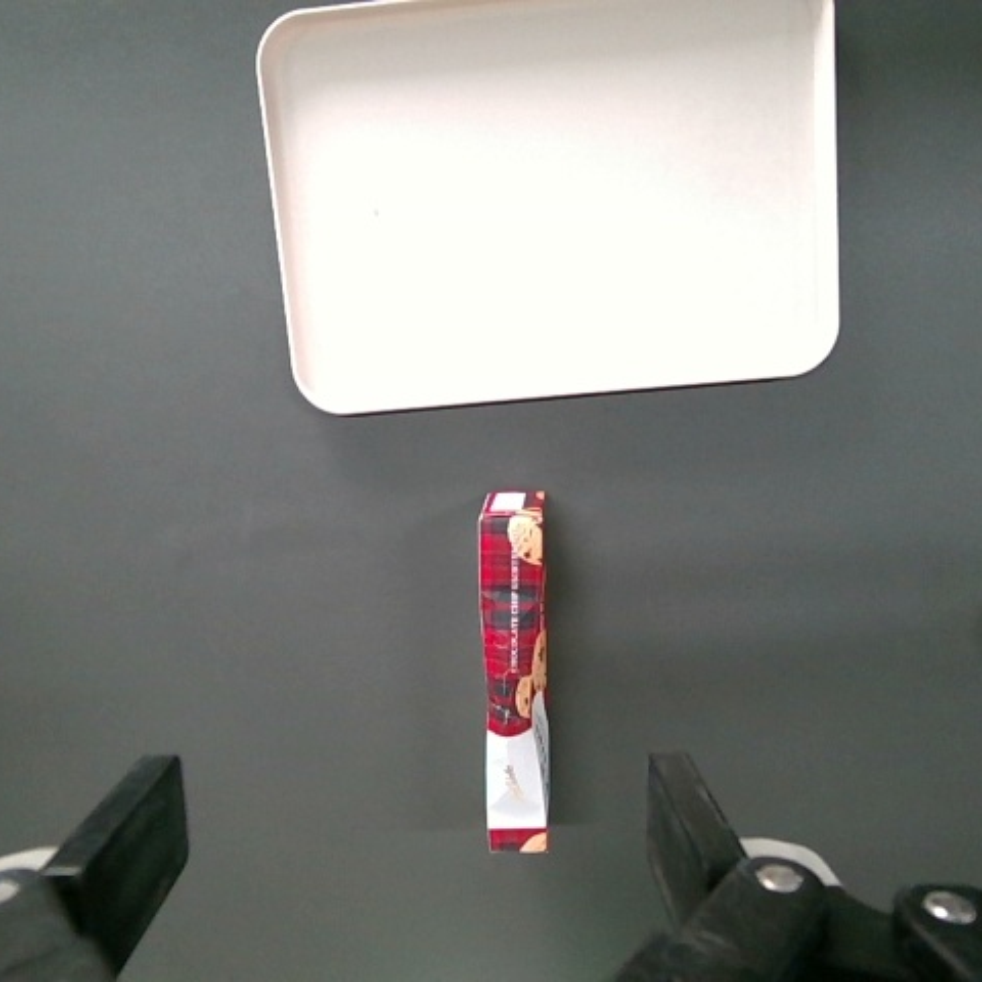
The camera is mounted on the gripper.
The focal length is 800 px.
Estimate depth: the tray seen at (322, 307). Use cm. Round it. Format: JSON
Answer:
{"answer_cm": 54}
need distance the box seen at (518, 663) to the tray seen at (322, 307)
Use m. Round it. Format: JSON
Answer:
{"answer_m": 0.27}
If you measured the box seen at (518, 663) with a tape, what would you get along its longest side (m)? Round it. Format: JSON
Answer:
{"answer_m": 0.24}
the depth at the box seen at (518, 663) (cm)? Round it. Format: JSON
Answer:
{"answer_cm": 49}
